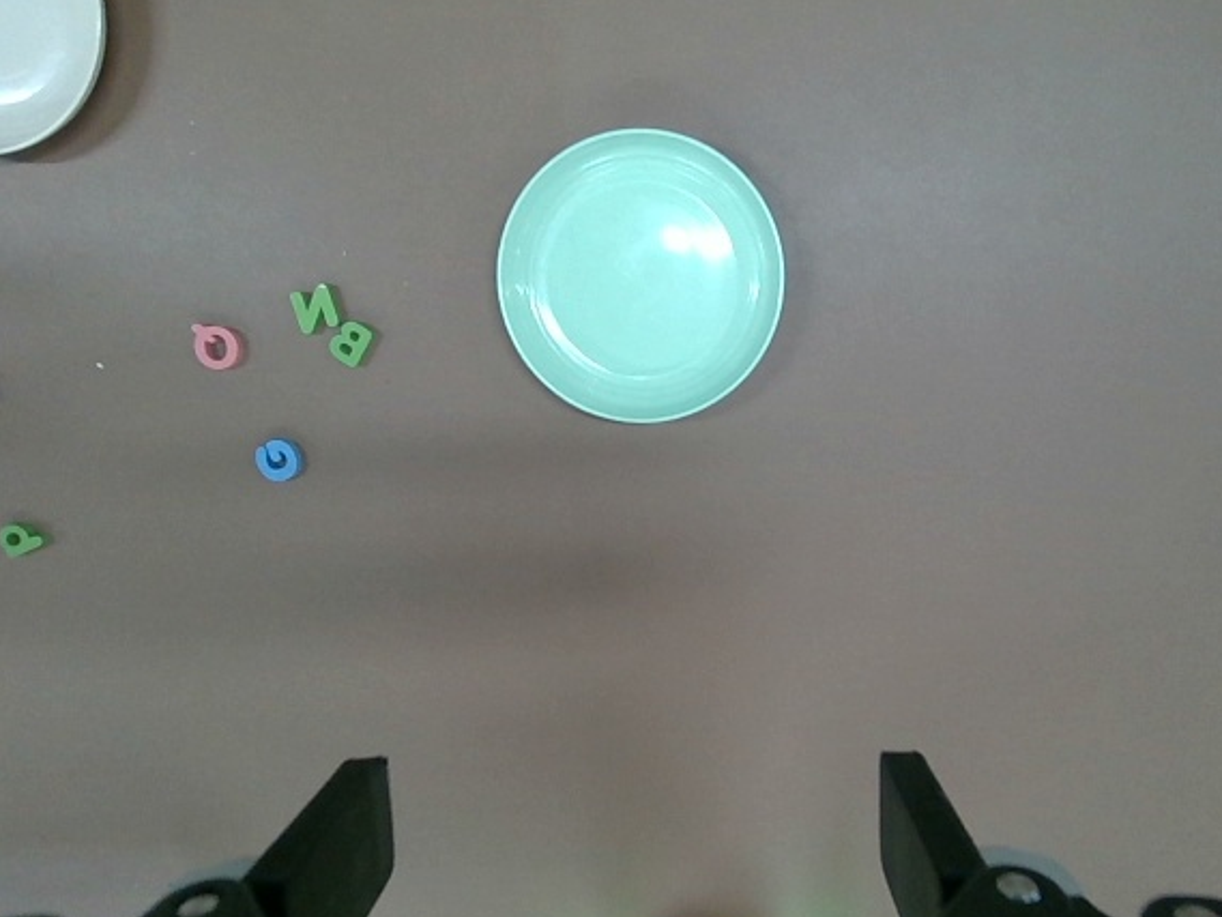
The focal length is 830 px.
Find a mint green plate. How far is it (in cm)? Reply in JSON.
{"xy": [638, 250], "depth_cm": 58.7}
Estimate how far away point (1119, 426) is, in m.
0.599
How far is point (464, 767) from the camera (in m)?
0.674
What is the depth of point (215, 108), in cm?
58.3
